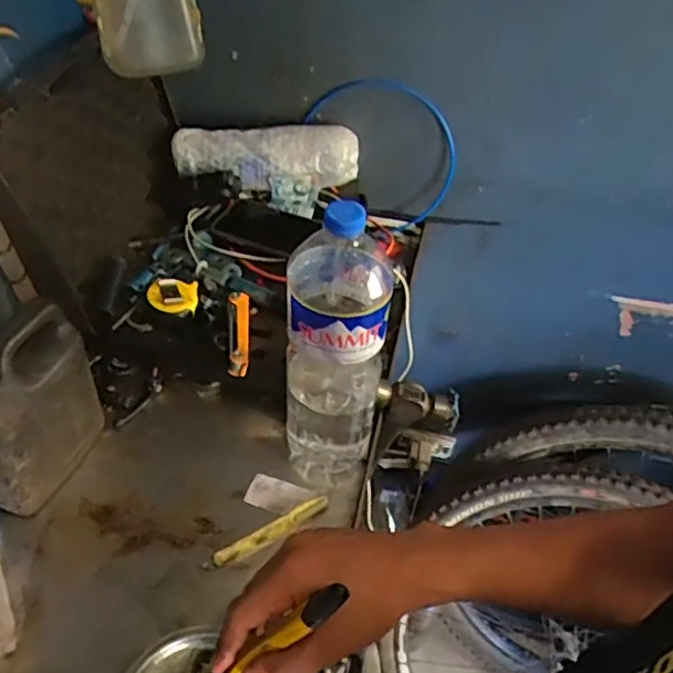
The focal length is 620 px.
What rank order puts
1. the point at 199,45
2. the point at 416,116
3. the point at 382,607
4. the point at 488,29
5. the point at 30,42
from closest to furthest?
the point at 199,45, the point at 382,607, the point at 30,42, the point at 488,29, the point at 416,116

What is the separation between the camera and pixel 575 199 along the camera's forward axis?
2.906 feet

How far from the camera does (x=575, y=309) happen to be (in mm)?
1010

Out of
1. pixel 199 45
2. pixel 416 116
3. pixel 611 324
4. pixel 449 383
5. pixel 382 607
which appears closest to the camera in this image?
pixel 199 45

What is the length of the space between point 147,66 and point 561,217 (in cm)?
69.0

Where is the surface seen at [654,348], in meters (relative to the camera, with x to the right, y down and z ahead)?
(0.526, 0.019, 1.030)

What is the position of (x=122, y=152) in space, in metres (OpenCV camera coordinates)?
(-0.273, -0.235, 0.795)

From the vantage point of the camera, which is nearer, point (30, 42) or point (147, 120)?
point (30, 42)

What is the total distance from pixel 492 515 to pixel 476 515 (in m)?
0.028

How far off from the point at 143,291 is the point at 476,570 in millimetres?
499

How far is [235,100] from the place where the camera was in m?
0.898

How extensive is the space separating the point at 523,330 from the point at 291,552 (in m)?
0.763

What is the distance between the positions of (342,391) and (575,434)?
0.527m

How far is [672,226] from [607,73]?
0.223 m

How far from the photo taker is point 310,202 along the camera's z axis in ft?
2.821

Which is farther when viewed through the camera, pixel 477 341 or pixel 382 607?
pixel 477 341

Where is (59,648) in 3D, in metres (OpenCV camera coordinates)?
(-0.238, 0.267, 0.535)

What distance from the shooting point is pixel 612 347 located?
1048 mm

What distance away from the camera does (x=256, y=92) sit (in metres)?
0.876

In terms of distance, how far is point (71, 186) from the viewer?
708 millimetres

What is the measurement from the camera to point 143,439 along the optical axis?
0.678 metres

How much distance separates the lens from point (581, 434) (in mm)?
1015

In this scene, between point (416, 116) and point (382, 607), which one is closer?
point (382, 607)
